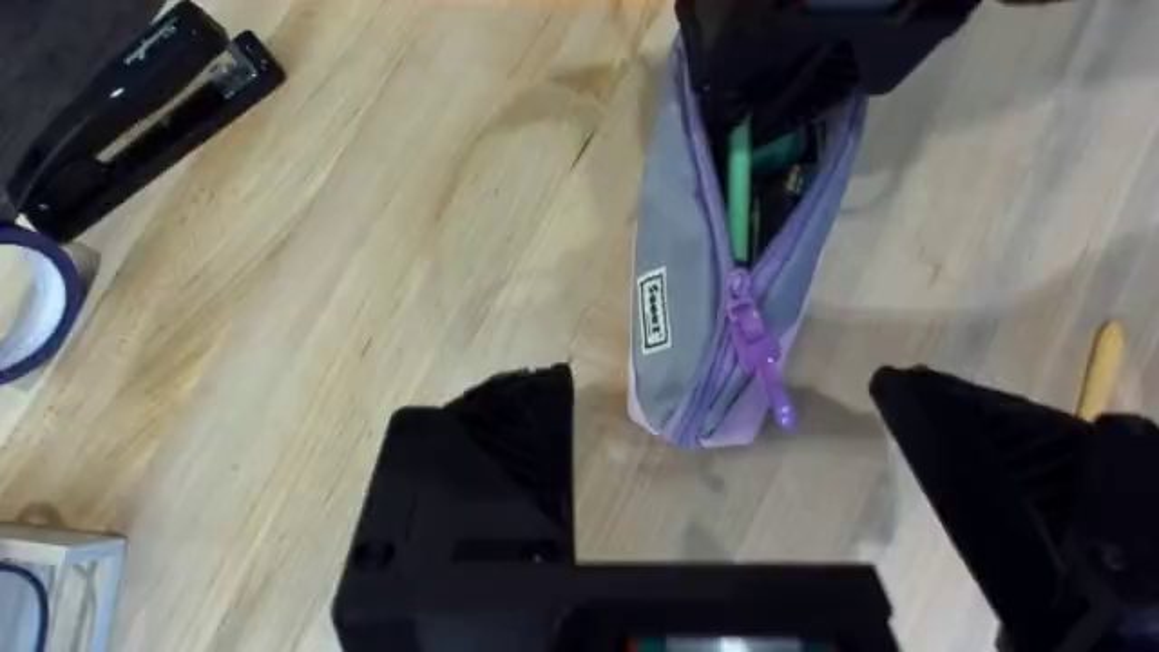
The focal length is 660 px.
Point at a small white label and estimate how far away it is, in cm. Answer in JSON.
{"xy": [654, 310], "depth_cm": 32.0}
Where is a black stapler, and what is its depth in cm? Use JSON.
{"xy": [147, 109], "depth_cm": 39.8}
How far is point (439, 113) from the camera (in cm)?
41.6
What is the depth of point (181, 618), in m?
0.371
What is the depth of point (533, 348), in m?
0.379
